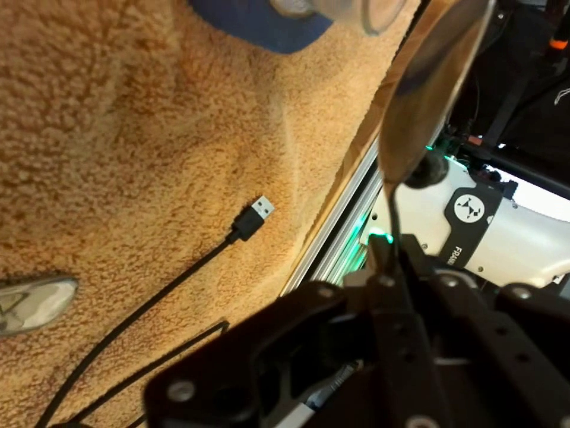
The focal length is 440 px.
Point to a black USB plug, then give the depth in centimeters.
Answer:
(250, 219), 26.6 centimeters

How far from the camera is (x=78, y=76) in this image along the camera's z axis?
0.405 feet

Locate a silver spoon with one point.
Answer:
(431, 89)

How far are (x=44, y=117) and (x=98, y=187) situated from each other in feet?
0.113

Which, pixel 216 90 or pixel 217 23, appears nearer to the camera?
pixel 217 23

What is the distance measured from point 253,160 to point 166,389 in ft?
0.552

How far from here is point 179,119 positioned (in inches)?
6.71

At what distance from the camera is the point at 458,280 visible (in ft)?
0.413

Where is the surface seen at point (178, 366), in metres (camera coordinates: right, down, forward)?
(-0.022, 0.032, 0.093)

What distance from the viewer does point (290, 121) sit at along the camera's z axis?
259 mm

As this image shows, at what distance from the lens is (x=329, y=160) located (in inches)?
14.05

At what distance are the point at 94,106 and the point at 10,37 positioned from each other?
31 mm

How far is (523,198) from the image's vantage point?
0.793 metres

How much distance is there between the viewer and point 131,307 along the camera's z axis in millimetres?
210

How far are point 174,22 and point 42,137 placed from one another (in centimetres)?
5.4

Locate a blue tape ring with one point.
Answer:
(278, 32)

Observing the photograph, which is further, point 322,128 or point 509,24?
point 509,24

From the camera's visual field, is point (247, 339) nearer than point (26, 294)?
Yes

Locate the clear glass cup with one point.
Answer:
[364,13]

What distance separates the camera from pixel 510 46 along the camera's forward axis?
2.928ft

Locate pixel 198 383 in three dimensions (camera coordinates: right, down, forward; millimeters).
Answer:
(-17, 34, 88)
